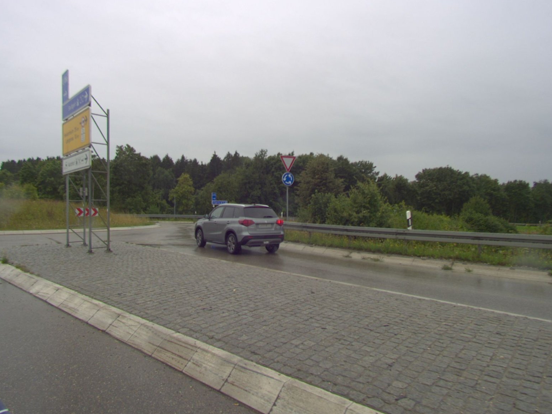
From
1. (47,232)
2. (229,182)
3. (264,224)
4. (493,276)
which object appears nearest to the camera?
(493,276)

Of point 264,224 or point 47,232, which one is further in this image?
point 47,232

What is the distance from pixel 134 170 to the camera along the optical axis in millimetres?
53982

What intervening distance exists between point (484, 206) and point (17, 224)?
206ft

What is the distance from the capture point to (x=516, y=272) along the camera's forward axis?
844cm

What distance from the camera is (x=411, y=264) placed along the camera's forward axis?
10006 mm

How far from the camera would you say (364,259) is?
10.9 metres

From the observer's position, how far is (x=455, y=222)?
46.2 feet

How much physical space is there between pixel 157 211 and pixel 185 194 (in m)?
5.43

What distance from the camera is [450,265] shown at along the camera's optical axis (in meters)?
9.22

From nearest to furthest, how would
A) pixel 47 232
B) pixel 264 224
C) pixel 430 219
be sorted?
pixel 264 224
pixel 430 219
pixel 47 232

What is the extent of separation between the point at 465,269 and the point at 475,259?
728mm

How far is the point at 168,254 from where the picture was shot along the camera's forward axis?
347 inches

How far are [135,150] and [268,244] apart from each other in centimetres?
5258

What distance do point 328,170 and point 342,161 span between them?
1546 inches

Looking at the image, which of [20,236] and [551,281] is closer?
[551,281]

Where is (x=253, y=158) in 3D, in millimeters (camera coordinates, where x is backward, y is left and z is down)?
(-63532, 4121, -8536)

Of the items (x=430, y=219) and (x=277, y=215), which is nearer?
(x=277, y=215)

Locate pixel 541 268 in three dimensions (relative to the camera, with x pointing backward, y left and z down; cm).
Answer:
(-858, -609, 136)

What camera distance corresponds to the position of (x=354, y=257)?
10861mm

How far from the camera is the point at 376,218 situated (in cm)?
1742

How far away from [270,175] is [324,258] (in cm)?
4897

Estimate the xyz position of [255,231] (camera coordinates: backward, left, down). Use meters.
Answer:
(-10.85, 0.63, 0.72)
